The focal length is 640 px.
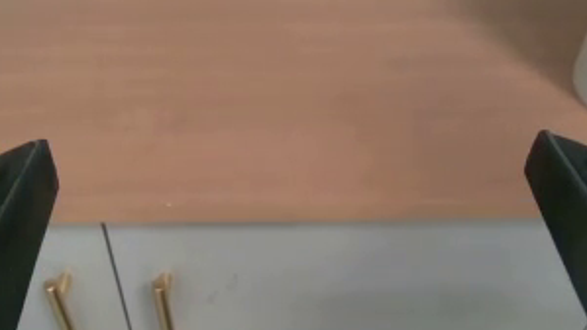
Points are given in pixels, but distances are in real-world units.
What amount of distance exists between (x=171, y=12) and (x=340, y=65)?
175mm

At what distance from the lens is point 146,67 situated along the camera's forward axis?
0.52m

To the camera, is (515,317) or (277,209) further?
(515,317)

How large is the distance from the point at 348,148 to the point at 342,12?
7.84 inches

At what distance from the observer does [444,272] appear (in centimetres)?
49.2

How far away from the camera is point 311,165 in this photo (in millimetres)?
440

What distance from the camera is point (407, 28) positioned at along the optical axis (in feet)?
1.93

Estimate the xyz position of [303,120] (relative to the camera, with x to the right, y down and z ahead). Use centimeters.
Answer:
(0.6, -3.2, 47.7)

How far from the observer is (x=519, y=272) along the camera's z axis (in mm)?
499

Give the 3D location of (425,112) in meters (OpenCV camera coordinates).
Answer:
(0.098, -0.039, 0.491)

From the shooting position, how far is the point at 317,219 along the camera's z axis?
41.9 cm

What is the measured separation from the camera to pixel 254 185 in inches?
16.69

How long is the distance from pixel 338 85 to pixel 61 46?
9.58 inches

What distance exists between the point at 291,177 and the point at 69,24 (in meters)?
0.28

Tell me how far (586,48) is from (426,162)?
0.555ft

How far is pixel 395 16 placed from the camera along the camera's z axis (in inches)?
23.72

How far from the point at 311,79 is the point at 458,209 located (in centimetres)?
16.6

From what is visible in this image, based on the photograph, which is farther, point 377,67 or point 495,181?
point 377,67

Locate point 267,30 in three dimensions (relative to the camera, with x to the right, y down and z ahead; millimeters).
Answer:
(-24, -120, 576)

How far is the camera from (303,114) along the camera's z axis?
48.4 cm
